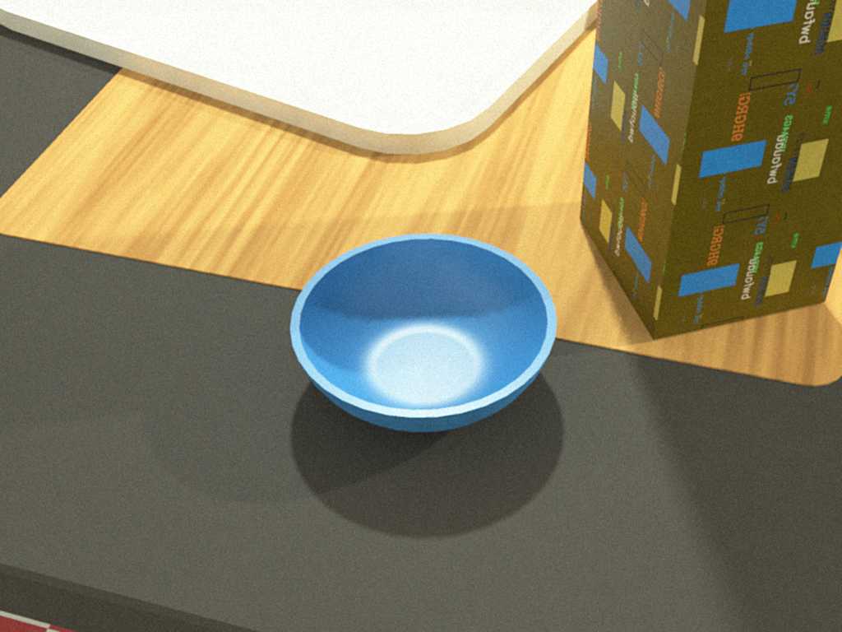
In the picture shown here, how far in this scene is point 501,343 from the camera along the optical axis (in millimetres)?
398

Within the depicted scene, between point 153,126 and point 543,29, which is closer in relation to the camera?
point 153,126

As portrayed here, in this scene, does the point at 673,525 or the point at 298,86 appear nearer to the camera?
the point at 673,525

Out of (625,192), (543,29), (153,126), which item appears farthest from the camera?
(543,29)

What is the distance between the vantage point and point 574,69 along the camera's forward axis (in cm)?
54.3

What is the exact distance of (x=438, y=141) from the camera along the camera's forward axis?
1.619ft

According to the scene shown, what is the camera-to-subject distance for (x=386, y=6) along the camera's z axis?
58.8cm

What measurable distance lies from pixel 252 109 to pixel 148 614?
0.869 feet

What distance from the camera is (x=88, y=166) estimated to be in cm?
49.6

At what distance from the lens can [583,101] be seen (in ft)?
1.715

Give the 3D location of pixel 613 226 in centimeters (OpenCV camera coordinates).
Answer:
(7.2, -3.4, 42.1)

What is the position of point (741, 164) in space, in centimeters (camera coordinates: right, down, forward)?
(10.3, -4.9, 35.9)

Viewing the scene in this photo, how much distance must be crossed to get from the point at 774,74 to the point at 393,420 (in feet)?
0.514

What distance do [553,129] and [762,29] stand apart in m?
0.185

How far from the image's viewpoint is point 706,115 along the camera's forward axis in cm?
34.2

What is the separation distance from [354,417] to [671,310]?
0.388 feet

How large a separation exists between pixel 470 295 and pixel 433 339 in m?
0.022

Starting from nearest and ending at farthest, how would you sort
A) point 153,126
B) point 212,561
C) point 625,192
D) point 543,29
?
point 212,561, point 625,192, point 153,126, point 543,29

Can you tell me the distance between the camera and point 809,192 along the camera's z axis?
376mm

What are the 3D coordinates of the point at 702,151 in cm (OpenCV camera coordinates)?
(8.8, -5.2, 35.1)

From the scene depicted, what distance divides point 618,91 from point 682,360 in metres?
0.097

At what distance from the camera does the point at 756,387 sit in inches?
15.34

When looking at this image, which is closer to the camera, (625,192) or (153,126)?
(625,192)
